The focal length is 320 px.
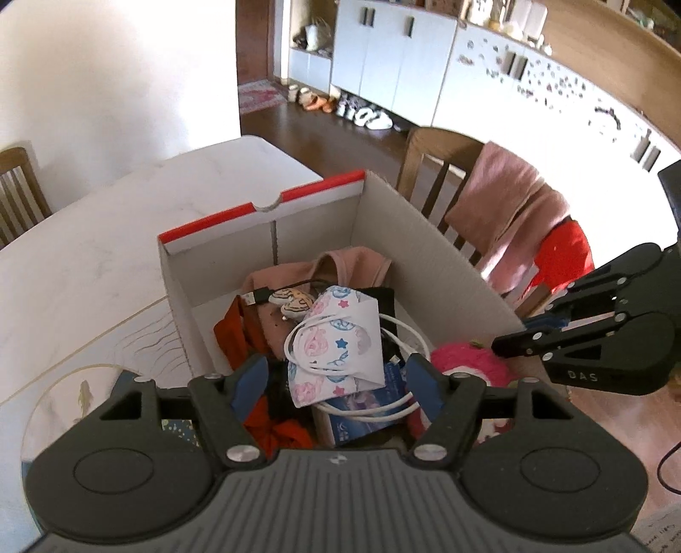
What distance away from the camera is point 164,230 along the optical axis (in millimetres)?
380

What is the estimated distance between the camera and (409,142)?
633mm

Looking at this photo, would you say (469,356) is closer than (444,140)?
Yes

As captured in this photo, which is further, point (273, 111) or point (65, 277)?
point (273, 111)

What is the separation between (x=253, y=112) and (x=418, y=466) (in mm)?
2675

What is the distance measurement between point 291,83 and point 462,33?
5.785 ft

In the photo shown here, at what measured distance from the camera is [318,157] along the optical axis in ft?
6.049

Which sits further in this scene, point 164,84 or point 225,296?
point 164,84

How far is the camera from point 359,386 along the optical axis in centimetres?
21.6

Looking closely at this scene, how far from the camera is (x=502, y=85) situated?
1.305 m

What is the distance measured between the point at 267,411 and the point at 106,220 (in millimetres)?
397

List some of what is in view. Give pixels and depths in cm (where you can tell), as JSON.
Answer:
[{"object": "star mask", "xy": [336, 345], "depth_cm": 23.4}, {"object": "box", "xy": [430, 255], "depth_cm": 27.7}, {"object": "pink plush toy", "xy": [463, 362], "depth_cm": 21.9}, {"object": "white cable", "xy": [423, 342]}]

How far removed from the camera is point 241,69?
239.0 cm

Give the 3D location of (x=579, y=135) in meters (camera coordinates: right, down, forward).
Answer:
(1.213, -0.747, 1.134)

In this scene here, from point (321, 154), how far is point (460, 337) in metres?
1.816

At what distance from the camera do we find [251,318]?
0.279m

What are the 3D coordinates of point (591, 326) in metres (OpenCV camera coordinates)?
(0.149, 0.025, 0.143)

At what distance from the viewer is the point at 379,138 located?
2.088 m
